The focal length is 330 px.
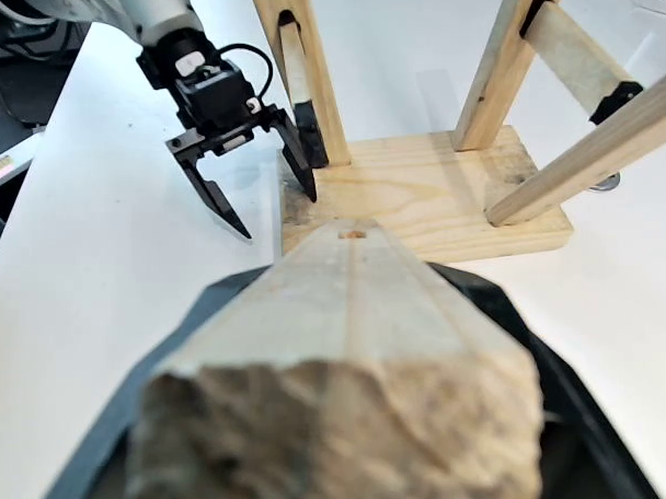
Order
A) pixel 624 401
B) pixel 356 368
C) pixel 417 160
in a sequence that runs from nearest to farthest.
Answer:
pixel 356 368, pixel 624 401, pixel 417 160

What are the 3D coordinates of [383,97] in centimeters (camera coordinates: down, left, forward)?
(-18.1, -6.1, 40.5)

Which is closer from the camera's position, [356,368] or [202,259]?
[356,368]

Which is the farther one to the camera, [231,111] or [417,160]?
[417,160]

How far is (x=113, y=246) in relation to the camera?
0.303 metres

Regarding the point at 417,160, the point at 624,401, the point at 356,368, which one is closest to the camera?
the point at 356,368

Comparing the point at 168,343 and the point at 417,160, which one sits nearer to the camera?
the point at 168,343

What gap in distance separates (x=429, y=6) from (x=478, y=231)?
16.32 inches

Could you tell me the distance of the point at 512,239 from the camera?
27.7 cm

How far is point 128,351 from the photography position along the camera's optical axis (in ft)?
0.831

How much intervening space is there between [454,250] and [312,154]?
13.9 centimetres

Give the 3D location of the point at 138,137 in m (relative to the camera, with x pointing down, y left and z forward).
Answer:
(-0.123, 0.213, 0.376)

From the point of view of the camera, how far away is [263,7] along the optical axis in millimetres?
226

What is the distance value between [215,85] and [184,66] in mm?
35

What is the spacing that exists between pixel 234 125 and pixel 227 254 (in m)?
0.109

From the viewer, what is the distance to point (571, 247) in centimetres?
29.4

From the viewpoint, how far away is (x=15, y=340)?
259 millimetres

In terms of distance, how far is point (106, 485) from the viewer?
4.6 centimetres

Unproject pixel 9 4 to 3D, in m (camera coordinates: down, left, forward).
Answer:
(-0.207, 0.274, 0.282)

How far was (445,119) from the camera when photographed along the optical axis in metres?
0.385

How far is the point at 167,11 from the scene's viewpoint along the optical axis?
0.774 feet

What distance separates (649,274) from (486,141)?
18.1cm

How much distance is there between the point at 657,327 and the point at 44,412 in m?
0.465
